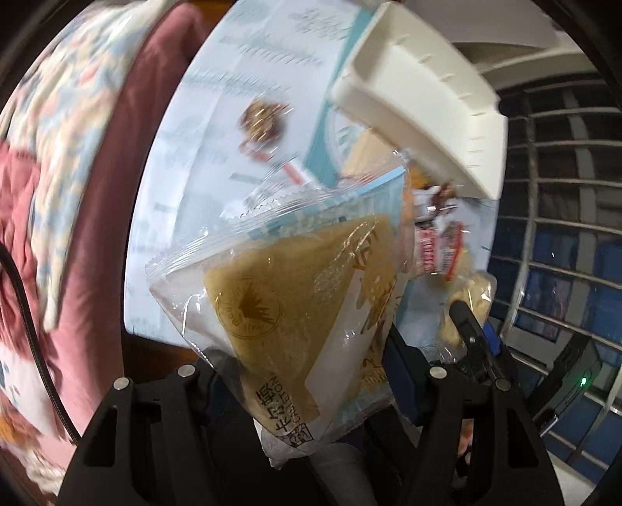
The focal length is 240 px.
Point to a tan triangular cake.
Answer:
[299, 307]

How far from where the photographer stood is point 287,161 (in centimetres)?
27.6

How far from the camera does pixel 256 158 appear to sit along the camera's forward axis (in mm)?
264

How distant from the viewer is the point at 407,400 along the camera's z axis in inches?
2.89

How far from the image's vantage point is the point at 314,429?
0.315 feet

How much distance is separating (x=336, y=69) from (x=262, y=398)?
15.56 inches

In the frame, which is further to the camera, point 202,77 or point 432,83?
point 432,83

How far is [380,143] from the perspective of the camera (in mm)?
294

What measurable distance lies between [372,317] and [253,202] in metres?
0.219

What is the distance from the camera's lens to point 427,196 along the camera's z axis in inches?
11.00

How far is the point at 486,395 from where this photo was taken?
0.060m

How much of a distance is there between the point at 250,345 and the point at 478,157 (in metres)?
0.500

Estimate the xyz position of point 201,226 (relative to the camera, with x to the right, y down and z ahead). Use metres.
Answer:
(-0.128, -0.044, 0.259)

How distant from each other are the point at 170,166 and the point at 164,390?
26.2 cm

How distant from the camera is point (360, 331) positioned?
0.100 metres

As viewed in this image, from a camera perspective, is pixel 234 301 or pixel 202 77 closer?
pixel 234 301

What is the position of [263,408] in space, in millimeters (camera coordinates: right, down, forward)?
(-20, 60, 87)

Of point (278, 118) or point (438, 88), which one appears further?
point (438, 88)
